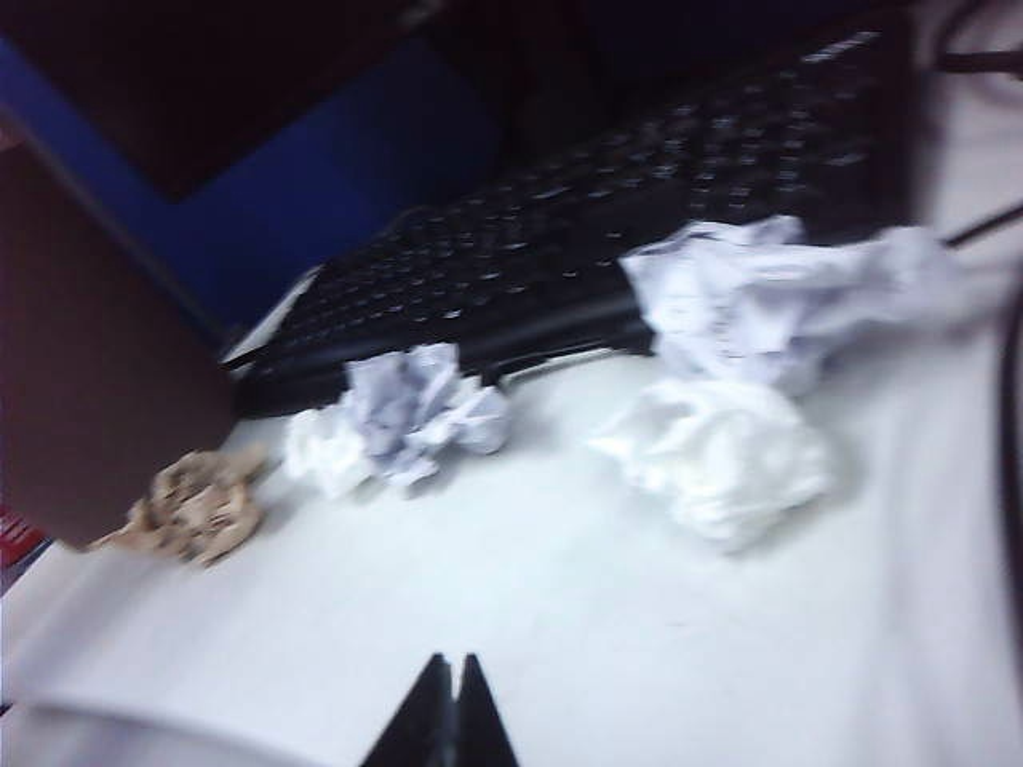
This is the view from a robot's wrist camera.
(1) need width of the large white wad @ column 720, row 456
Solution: 46 mm.
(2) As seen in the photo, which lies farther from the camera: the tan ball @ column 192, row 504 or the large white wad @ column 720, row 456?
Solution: The tan ball.
